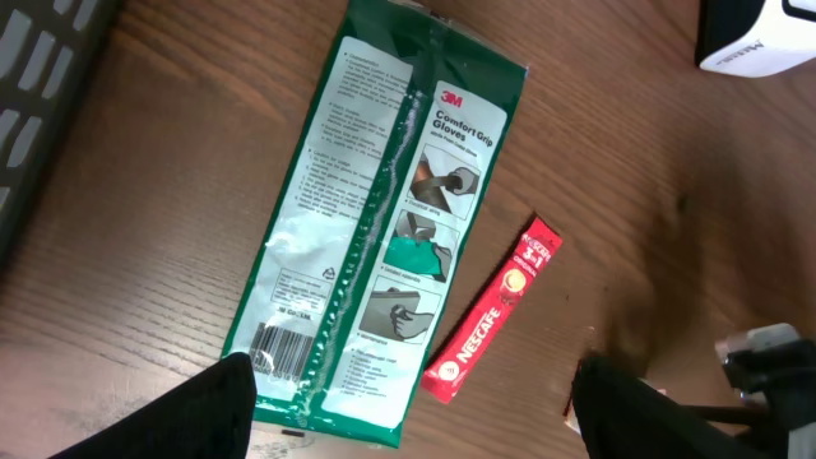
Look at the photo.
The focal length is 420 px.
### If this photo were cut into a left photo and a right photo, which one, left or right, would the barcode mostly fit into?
Left.

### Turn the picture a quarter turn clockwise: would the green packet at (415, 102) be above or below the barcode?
Below.

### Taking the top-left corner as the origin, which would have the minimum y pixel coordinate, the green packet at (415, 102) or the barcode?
The green packet.

